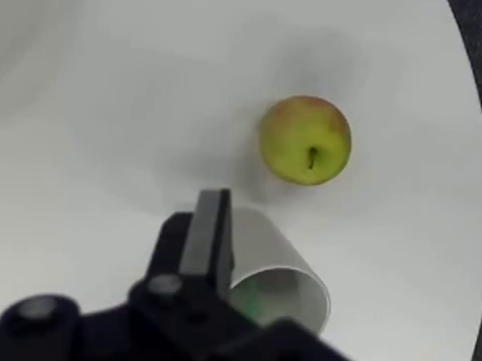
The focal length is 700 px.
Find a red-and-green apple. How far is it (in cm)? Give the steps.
Location: (306, 141)
Opposite edges: (257, 141), (352, 141)
Apparent span = 352 − 257 = 95 px
Real span ≈ 7.1 cm
Distance from the camera = focal length × real span / apparent span = 700 × 7.1 / 95 = 52.3 cm
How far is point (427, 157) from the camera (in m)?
0.606
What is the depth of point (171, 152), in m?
0.541
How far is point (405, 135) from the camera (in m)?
0.592
